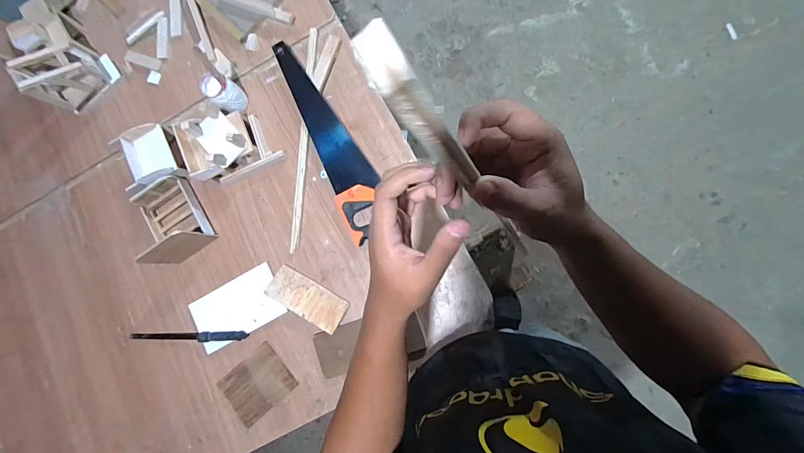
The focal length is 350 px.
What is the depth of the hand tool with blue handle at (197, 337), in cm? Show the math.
Edge pixels: (130, 338), (248, 336)
Real span ≈ 26.5 cm
Span in pixels = sqrt((248 - 130)^2 + (338 - 336)^2) = 118 px
Distance = focal length * real span / span in pixels = 350 * 26.5 / 118 = 78.6 cm
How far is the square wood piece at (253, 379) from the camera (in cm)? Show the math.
Edge pixels: (232, 407), (284, 363)
Real span ≈ 14.8 cm
Span in pixels = sqrt((284 - 232)^2 + (407 - 363)^2) = 68 px
Distance = focal length * real span / span in pixels = 350 * 14.8 / 68 = 76.2 cm
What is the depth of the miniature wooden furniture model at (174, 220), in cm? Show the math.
Edge pixels: (186, 178), (137, 262)
Real span ≈ 21.5 cm
Span in pixels = sqrt((186 - 137)^2 + (262 - 178)^2) = 97 px
Distance = focal length * real span / span in pixels = 350 * 21.5 / 97 = 77.6 cm
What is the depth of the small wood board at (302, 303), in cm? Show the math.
Edge pixels: (273, 278), (341, 320)
Real span ≈ 17.4 cm
Span in pixels = sqrt((341 - 273)^2 + (320 - 278)^2) = 80 px
Distance = focal length * real span / span in pixels = 350 * 17.4 / 80 = 76.1 cm
